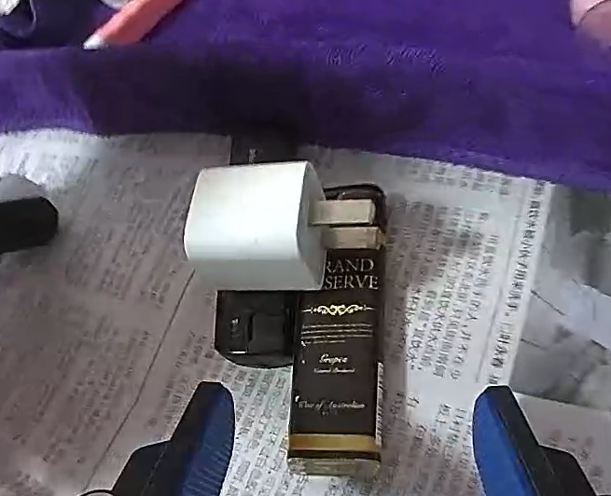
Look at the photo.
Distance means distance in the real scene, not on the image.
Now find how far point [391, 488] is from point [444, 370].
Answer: Looks like 3.2 cm.
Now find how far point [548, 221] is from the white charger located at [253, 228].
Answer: Looks like 8.0 cm.
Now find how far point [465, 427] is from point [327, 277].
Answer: Looks like 5.1 cm.
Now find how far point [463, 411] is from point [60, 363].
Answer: Looks like 12.7 cm.
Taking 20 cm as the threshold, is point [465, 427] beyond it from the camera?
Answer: nope
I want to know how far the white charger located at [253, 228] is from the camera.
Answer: 13.0 cm.
